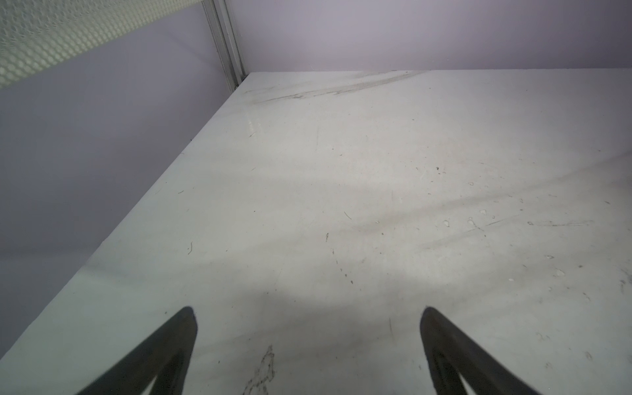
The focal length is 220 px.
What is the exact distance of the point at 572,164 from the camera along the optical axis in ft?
0.671

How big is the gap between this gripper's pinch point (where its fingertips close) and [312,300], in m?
0.062

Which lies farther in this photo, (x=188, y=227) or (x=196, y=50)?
(x=196, y=50)

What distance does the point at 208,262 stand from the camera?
181mm

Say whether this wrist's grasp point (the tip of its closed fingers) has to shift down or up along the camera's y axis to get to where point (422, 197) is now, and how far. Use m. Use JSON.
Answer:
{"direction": "up", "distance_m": 0.048}

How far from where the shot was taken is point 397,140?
253mm

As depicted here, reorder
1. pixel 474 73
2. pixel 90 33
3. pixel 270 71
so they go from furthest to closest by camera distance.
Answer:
pixel 270 71, pixel 474 73, pixel 90 33

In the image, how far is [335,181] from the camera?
22.3 cm

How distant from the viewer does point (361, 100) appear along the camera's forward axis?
31.6cm

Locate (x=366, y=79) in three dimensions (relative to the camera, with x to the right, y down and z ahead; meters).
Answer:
(0.090, -0.172, 0.356)

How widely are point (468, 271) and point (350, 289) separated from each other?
3.29 inches

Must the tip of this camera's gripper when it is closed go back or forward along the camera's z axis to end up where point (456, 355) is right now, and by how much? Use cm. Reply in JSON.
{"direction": "back", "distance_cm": 2.0}

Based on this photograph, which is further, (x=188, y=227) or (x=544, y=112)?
(x=544, y=112)

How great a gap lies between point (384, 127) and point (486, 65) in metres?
0.240

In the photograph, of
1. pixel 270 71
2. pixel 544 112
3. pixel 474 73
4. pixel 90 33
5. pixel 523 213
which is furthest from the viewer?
pixel 270 71

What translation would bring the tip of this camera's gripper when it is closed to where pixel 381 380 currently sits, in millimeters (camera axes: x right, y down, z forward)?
(41, 46, 29)

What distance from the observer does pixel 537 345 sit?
0.412 feet

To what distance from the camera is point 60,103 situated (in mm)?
190

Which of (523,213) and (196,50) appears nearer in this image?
(523,213)

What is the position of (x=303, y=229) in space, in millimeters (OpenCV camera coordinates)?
(-5, 28, 191)

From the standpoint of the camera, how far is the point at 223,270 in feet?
0.575

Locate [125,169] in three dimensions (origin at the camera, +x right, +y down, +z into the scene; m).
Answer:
(-0.200, -0.026, 0.241)

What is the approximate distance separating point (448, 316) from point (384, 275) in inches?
1.67

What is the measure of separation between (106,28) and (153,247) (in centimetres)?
15.2

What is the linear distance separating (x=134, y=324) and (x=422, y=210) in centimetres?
23.5

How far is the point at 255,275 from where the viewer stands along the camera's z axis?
0.558 feet
